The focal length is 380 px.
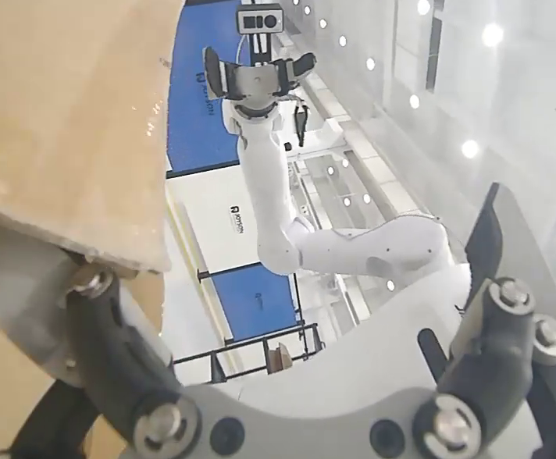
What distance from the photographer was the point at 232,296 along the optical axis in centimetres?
403.5

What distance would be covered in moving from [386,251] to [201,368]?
2523 millimetres

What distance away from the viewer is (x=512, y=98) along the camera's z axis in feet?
15.205

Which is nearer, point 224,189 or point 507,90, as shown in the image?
point 224,189

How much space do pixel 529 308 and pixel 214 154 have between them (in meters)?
3.600

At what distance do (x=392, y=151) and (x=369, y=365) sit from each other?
278.97 inches

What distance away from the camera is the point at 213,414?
0.068 meters

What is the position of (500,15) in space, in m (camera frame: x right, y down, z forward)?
(2.917, -2.787, 4.285)

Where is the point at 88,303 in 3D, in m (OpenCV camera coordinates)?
(-0.037, 0.014, 0.078)

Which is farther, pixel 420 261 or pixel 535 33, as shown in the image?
pixel 535 33

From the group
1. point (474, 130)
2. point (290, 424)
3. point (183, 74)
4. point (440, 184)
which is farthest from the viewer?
point (440, 184)

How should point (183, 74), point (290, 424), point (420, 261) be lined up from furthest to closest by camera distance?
point (183, 74) → point (420, 261) → point (290, 424)

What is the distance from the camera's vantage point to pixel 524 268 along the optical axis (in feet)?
0.294

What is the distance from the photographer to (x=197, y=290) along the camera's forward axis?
4.037 metres

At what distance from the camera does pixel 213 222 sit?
392.3cm

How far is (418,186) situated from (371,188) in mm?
889

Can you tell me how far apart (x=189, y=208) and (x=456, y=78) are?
14.579ft

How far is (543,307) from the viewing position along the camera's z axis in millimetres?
83

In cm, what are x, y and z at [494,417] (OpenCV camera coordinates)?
(3.8, 3.3, 6.6)

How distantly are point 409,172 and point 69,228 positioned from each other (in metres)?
7.280

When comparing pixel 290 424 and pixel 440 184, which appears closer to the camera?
pixel 290 424

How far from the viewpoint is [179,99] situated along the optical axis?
3.106m

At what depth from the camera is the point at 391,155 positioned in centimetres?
706.5
